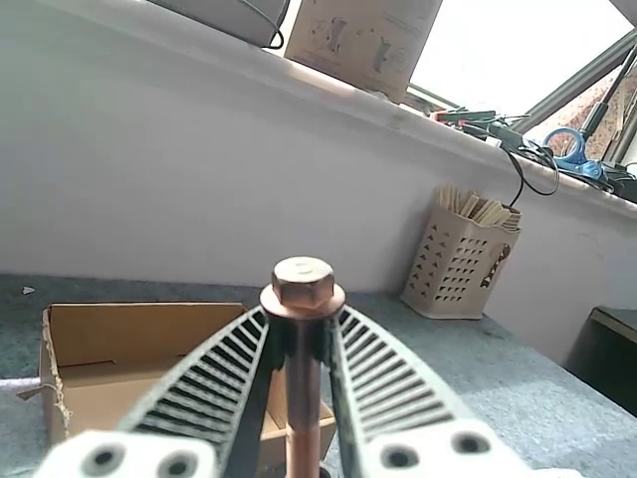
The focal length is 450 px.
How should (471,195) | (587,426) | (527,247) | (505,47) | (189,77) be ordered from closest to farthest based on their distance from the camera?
(189,77), (587,426), (471,195), (527,247), (505,47)

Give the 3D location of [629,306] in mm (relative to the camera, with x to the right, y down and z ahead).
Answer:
(783, 170, 1134)

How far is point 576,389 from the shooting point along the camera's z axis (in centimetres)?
59.8

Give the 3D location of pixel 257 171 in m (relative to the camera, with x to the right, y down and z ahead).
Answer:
(-0.069, -0.075, 0.502)

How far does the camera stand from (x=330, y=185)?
56.2cm

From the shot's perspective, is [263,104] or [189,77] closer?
[189,77]

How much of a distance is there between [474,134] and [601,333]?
762 mm

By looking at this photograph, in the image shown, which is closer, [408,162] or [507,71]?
[408,162]

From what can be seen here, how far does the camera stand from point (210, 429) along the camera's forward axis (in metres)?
0.08

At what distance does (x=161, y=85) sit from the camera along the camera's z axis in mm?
414

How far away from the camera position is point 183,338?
1.232 ft

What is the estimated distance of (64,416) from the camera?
0.742ft

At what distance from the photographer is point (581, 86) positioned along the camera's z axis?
1.13m

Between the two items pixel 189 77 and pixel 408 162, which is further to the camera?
pixel 408 162

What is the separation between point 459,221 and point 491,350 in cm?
18.5

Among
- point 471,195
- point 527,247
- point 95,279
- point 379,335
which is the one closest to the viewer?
point 379,335

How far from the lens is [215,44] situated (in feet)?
1.30

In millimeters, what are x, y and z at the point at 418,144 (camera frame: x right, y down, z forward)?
(133, -125, 602)

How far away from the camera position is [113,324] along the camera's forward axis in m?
0.34

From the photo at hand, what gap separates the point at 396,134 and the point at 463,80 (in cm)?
60.3

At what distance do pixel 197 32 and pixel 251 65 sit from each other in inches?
2.20

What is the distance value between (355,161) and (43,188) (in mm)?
338

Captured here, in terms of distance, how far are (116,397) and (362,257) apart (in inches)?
15.58
